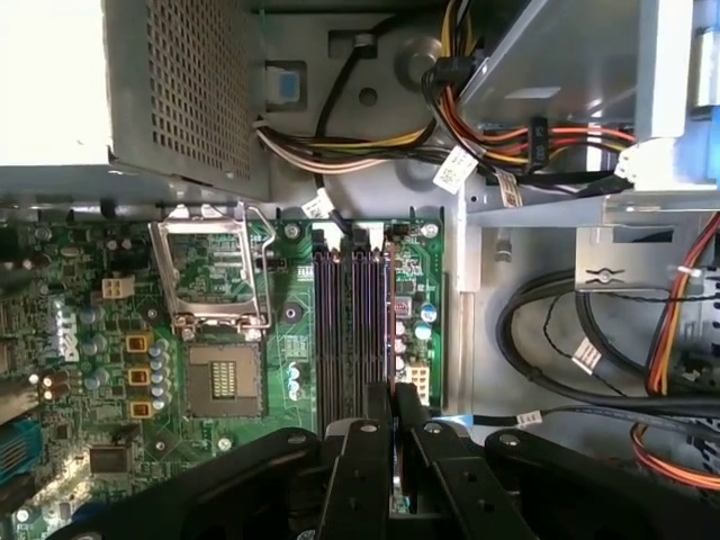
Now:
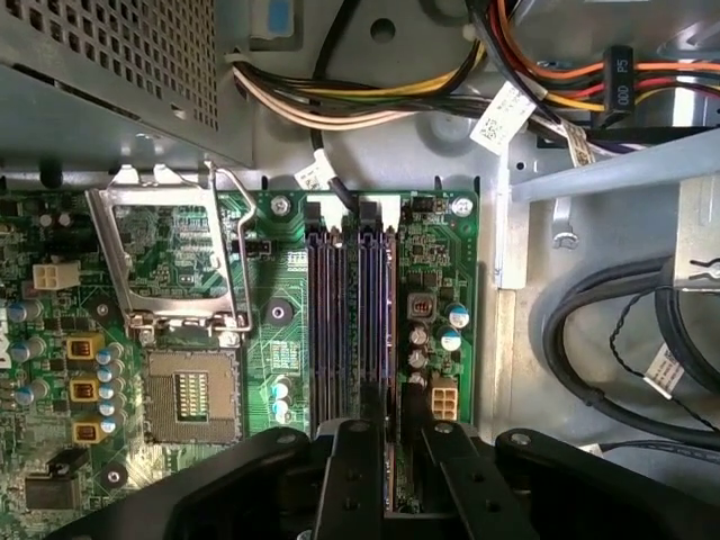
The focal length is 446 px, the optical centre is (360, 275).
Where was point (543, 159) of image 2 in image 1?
[491, 193]
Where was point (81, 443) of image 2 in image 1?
[135, 419]
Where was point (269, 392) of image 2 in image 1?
[284, 375]
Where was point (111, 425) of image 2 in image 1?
[161, 403]
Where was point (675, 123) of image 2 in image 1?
[588, 167]
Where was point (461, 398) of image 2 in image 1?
[433, 377]
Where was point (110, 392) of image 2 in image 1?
[160, 377]
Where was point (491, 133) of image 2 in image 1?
[448, 179]
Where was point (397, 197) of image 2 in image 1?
[381, 224]
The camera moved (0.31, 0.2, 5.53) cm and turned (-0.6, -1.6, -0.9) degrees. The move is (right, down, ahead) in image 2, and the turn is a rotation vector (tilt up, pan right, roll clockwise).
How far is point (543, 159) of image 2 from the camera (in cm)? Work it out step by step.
Match in image 1: (491, 193)
Lens distortion: small
Corrected for the turn = (491, 193) rotated by (0.6, 1.6, 0.9) degrees = (506, 190)
Parallax in x = 506 - 543 = -37 px
Pixels from centre = 506 - 360 = 146 px
Depth = (focal length × move right - pixels from centre × move ahead) / parallax = (446 × 0.31 - 146 × 5.53) / (-37) = (138.26 - 807.38) / (-37) = -669.12 / (-37) = 18.1 cm
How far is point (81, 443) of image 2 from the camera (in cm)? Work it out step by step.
Match in image 1: (135, 419)
Lens distortion: small
Corrected for the turn = (135, 419) rotated by (0.6, 1.6, 0.9) degrees = (149, 409)
Parallax in x = 149 - 81 = 68 px
Pixels from centre = 149 - 360 = -211 px
Depth = (focal length × move right - pixels from centre × move ahead) / parallax = (446 × 0.31 - (-211) × 5.53) / 68 = (138.26 - (-1166.83)) / 68 = 1305.09 / 68 = 19.2 cm
